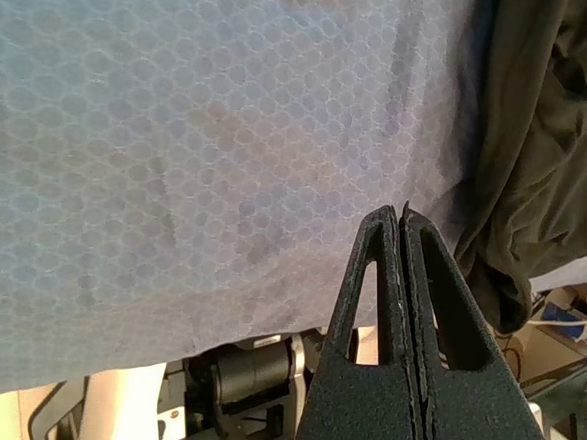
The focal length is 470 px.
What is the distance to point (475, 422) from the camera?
70 mm

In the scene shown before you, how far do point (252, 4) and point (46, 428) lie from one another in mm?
589

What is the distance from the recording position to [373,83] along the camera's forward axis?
0.668 feet

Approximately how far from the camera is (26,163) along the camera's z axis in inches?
6.16

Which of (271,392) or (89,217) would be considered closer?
(89,217)

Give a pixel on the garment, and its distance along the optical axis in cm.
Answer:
(543,152), 23.8 cm

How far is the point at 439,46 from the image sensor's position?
212mm

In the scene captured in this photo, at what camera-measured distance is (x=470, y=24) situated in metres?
0.215

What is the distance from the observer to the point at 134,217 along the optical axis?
0.583 feet

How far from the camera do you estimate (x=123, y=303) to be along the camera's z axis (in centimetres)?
19.4

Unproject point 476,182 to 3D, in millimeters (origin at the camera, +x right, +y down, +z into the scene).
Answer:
(101, -21, 249)

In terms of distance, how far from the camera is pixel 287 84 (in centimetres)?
18.5

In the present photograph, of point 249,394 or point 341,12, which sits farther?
point 249,394

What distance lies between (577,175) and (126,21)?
0.820ft

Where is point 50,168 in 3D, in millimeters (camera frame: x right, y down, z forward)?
(-76, -16, 159)

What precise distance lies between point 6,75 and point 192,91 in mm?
52

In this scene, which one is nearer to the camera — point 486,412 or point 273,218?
point 486,412

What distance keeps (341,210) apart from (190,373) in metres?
0.547
